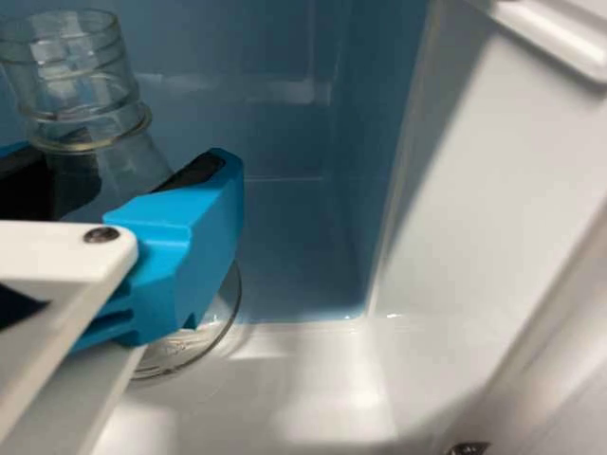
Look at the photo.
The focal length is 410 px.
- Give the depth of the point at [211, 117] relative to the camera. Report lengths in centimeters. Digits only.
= 26.3
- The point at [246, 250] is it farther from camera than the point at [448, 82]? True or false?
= True
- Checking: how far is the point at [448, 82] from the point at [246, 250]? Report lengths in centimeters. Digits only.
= 15.8
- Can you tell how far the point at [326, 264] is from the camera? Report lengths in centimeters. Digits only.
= 23.6
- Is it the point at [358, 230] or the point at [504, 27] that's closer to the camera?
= point at [504, 27]
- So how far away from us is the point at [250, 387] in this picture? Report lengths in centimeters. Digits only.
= 18.4
